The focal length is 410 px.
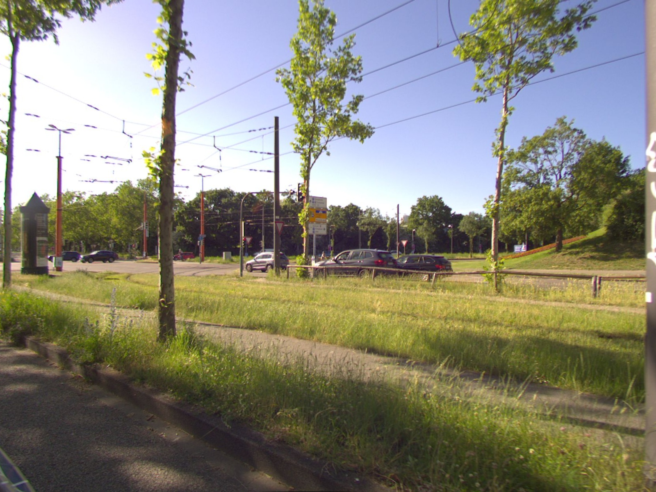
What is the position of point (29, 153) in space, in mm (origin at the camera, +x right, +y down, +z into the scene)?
(-11113, -3348, 14774)

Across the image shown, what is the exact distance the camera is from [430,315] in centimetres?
906

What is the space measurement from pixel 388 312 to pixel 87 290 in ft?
32.6

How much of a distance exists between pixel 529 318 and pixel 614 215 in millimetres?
33729

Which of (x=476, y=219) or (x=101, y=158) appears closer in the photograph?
(x=101, y=158)

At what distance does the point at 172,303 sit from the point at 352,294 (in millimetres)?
5725

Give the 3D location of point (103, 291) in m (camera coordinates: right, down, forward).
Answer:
(-7.10, 1.39, 12.62)

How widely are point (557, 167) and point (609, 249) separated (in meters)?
7.59

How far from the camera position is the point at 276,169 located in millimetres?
21407

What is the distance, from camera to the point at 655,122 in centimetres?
213

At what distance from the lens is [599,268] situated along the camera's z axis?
30857 millimetres

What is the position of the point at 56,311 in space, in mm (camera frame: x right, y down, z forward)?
(-5321, 1249, 7796)

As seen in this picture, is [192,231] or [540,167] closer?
[540,167]

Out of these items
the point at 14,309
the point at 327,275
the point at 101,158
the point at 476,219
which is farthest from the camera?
the point at 476,219

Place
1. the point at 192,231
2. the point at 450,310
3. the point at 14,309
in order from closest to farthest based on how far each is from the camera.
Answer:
1. the point at 14,309
2. the point at 450,310
3. the point at 192,231

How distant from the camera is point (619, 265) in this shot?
30509mm

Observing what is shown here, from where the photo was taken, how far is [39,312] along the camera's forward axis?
26.0ft

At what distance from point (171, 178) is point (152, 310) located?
18.3 feet

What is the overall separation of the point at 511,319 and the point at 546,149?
32.4 m

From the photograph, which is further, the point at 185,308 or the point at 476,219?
the point at 476,219

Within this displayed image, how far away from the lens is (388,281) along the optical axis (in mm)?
16740

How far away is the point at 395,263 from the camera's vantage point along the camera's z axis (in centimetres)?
1977

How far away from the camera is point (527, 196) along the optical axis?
34.7 m
